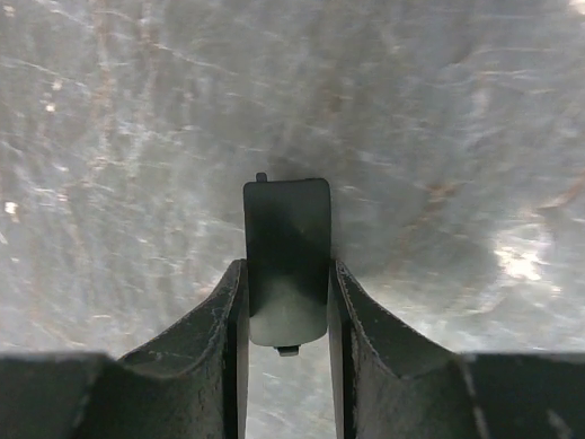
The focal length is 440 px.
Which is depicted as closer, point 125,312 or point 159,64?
point 159,64

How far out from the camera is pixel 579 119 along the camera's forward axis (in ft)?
0.351

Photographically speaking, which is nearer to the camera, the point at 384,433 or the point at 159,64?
the point at 384,433

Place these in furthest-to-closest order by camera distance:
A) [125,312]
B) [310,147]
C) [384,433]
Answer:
1. [125,312]
2. [310,147]
3. [384,433]

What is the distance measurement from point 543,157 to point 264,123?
0.080m

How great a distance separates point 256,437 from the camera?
0.687 ft

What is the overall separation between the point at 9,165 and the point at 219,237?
0.342 feet

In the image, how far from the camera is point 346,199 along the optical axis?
13.9 centimetres

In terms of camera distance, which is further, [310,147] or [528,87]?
[310,147]

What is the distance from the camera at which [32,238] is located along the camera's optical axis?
0.681 ft

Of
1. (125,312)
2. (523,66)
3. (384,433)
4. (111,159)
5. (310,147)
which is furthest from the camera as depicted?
(125,312)

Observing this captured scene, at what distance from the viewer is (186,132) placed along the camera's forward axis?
0.151 metres

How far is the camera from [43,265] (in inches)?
8.42

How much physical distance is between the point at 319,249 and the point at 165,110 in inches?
2.78

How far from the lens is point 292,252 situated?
140 millimetres

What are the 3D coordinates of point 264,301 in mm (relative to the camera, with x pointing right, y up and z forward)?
(-9, -27, 144)

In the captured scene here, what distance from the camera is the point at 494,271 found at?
131 mm

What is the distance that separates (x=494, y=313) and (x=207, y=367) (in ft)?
0.334

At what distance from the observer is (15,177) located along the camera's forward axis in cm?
19.4

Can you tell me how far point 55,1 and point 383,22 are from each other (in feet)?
0.365

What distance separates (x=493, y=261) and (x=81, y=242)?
16.7 cm

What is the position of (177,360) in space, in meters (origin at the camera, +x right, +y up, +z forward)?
(-0.019, -0.024, 0.074)

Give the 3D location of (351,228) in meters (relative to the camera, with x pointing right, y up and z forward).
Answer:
(0.019, -0.003, 0.143)
